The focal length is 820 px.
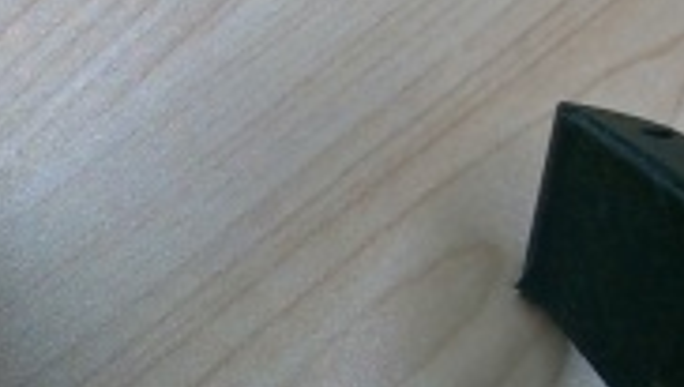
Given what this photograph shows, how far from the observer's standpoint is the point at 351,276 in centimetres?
10.9

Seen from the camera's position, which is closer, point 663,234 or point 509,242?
point 663,234

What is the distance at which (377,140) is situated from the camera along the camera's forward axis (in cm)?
11.8

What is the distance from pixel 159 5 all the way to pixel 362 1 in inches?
1.21

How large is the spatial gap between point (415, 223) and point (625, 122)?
0.031 metres

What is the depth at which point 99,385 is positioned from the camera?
0.319ft

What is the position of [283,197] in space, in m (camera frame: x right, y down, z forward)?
(-0.008, 0.000, 0.112)

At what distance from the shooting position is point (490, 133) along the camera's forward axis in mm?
122

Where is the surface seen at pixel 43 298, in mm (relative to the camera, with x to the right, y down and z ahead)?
(-38, 14, 100)

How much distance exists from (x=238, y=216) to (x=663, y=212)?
51 mm

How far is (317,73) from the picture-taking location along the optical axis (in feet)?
0.394

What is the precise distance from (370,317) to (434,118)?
1.22 inches

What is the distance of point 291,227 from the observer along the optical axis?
0.110 metres

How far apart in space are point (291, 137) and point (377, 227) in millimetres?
17

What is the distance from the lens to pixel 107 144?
11.0cm

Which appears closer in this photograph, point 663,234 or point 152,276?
point 663,234

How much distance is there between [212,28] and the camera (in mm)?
120

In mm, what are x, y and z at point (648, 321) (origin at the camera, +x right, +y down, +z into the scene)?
(28, 12, 84)

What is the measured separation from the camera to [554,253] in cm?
10.1

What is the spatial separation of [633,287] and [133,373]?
0.056m
